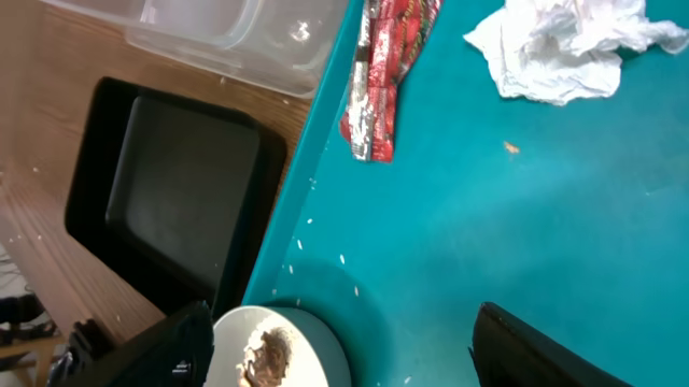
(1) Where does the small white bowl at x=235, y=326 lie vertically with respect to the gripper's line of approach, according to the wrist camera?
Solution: 13.1 centimeters down
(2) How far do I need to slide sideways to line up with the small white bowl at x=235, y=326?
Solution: 8.1 centimeters left
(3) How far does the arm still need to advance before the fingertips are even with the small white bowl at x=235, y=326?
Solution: 12.5 centimeters
